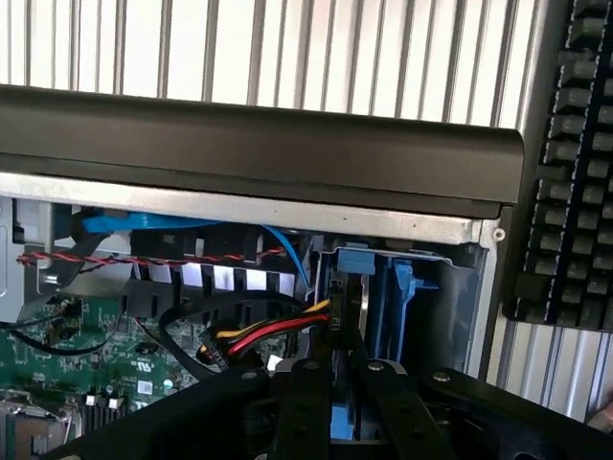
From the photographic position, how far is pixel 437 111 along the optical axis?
1.041ft

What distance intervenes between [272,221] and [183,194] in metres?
0.039

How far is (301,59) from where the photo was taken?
0.320 m

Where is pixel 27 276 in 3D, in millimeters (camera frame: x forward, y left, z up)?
(243, 182, -28)

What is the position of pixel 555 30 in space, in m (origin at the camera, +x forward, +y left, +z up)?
(0.300, -0.200, 0.164)

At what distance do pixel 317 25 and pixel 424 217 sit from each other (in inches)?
9.44

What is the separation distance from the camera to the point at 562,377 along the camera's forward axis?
33.1 centimetres

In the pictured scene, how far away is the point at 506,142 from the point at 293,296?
0.475 ft

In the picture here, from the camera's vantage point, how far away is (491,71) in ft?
1.020

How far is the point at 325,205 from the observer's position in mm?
153

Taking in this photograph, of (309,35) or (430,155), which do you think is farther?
(309,35)

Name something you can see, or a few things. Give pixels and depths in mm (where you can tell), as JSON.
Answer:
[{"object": "keyboard", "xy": [571, 164], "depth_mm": 280}, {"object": "disk", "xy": [346, 311]}]

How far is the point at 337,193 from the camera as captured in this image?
0.498 feet

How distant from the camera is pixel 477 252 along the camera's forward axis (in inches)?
6.36

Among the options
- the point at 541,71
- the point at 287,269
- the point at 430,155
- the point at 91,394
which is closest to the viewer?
the point at 430,155

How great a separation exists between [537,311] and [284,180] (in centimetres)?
25.3

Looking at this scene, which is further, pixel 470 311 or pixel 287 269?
pixel 287 269

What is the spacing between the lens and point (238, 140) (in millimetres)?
151
